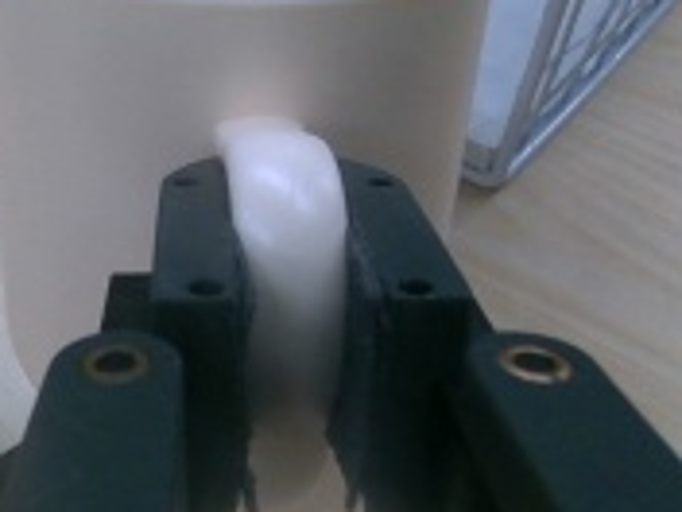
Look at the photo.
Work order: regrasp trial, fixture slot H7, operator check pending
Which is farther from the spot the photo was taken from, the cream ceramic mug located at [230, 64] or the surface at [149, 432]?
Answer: cream ceramic mug located at [230, 64]
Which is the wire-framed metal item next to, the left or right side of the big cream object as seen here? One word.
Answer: Right
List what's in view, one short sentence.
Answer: A cream mug, dark gripper fingers, part of a metal wire rack or basket, and a light wood-look surface.
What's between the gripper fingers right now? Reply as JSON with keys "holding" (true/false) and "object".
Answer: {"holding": true, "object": "mug handle"}
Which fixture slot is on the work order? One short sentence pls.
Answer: The work order lists fixture slot H7.
